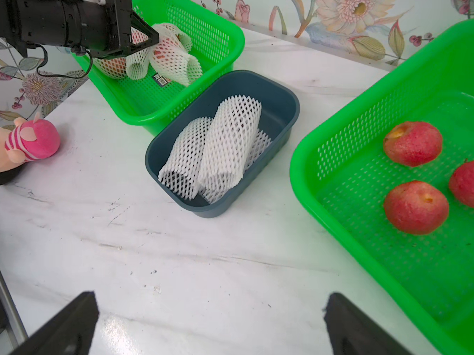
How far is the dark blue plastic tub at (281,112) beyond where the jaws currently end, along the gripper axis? Estimated 359 millimetres.
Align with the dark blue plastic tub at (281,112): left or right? For the dark blue plastic tub at (281,112), it's right.
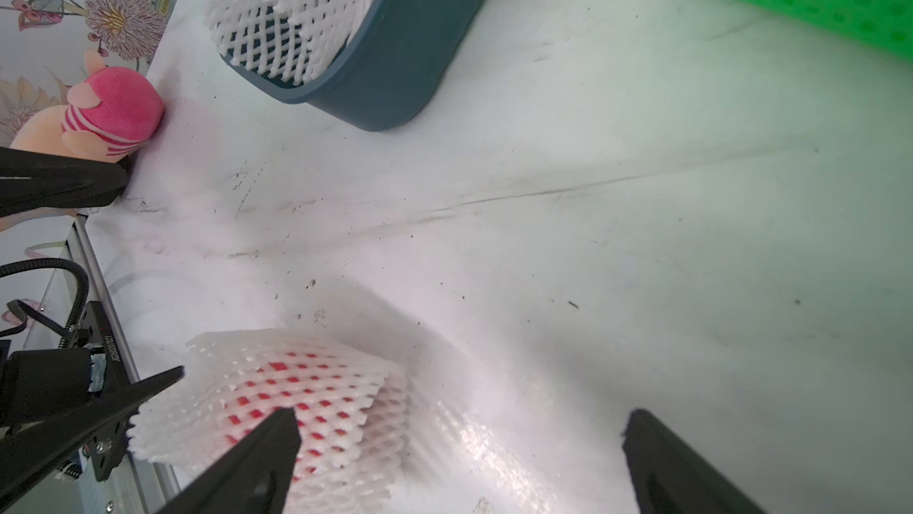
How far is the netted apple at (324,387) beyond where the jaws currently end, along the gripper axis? Estimated 54 millimetres.
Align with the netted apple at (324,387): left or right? For the netted apple at (324,387), it's left.
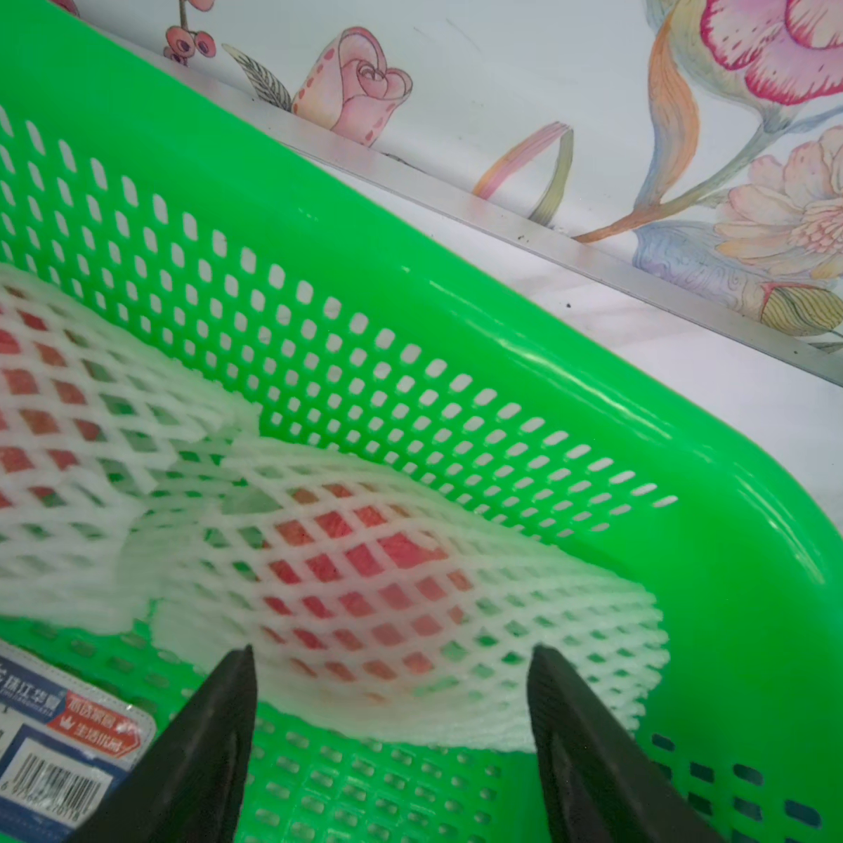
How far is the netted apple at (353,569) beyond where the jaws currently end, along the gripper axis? Estimated 22 millimetres.
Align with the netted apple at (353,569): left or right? For the netted apple at (353,569), it's left.
